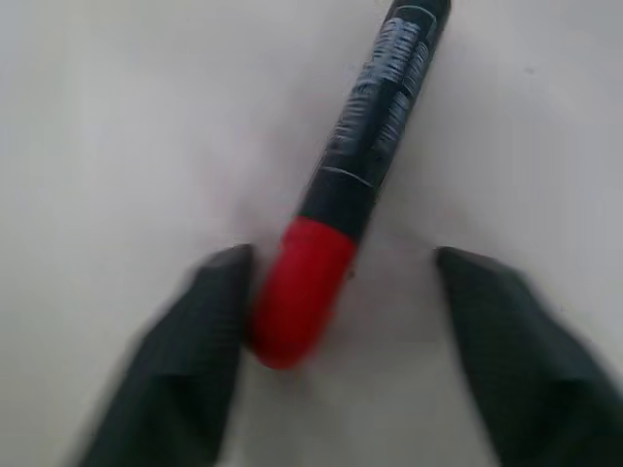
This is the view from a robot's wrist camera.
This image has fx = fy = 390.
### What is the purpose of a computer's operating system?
An operating system manages a computer's hardware and provides services to the programs that run on it.

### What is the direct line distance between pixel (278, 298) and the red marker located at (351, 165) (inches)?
roughly 1.4 inches

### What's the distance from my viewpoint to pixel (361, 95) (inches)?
roughly 3.9 inches

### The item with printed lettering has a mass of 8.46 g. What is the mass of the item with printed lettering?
8.46 g

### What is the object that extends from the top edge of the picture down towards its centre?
A black and red marker

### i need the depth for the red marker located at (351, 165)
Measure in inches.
roughly 3.6 inches

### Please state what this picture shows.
The picture shows a dark marker with a red end on a pale surface, with two blurred dark gripper fingers in the foreground.

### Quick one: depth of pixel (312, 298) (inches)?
roughly 3.4 inches

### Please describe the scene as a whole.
A black marker with a red end and pale printed text lies diagonally on a plain, light-coloured surface. Two dark, out-of-focus gripper fingers enter from the lower left and lower right. The image is rather blurry overall.

